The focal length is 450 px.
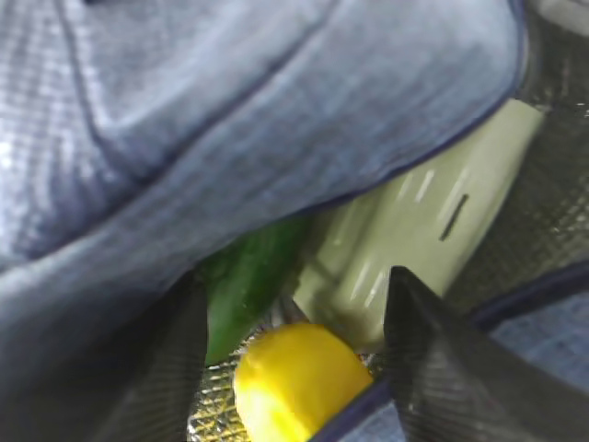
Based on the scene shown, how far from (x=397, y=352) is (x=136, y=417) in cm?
6.1

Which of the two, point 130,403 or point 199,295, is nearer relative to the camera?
point 130,403

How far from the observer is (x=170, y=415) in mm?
90

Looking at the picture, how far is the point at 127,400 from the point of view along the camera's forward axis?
0.220ft

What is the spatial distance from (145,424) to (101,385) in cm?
1.2

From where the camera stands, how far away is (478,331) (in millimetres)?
88

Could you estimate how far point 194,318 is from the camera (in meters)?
0.105

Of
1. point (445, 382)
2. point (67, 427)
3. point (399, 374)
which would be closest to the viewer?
point (67, 427)

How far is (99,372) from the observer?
0.074 metres

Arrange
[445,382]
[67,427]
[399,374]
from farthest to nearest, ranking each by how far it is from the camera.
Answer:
1. [399,374]
2. [445,382]
3. [67,427]

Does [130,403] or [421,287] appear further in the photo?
[421,287]

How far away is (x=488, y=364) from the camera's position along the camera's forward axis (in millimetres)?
76

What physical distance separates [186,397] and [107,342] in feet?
0.089

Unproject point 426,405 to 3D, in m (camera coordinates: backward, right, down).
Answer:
(-0.089, 0.025, 0.039)

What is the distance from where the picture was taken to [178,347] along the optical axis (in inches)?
3.71

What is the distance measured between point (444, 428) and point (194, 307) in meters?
0.057

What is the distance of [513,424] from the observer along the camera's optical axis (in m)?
0.058

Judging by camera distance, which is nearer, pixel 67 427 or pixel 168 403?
pixel 67 427

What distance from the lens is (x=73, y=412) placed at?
0.062m

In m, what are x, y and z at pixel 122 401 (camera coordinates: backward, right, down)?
(-0.066, -0.025, 0.029)

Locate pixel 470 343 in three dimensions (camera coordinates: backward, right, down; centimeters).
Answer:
(-8.2, 3.1, 2.5)

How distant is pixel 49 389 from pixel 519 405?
69mm
